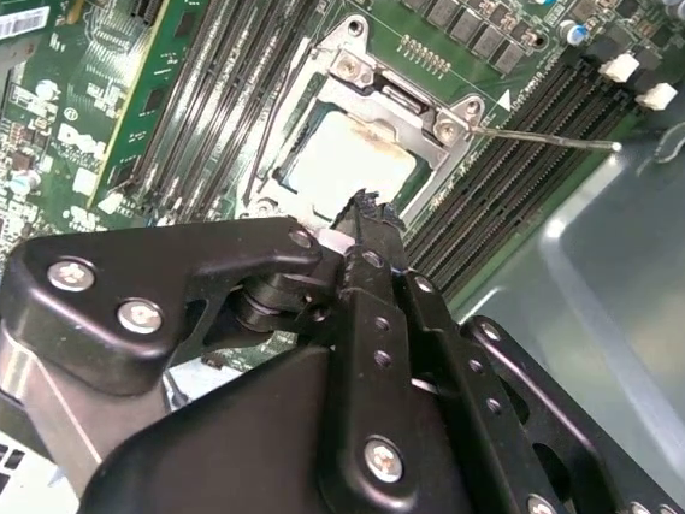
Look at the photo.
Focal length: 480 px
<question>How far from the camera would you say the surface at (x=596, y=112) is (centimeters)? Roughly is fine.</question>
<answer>roughly 19 cm</answer>
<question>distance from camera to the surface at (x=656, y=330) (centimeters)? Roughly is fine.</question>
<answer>roughly 16 cm</answer>
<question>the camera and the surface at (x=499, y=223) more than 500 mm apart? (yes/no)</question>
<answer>no</answer>
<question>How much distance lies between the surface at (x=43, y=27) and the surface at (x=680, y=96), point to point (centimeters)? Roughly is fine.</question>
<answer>roughly 23 cm</answer>
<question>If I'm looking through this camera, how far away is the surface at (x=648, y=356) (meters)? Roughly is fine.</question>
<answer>roughly 0.15 m</answer>
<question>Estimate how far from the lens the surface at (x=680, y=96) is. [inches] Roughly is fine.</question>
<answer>roughly 7 in</answer>
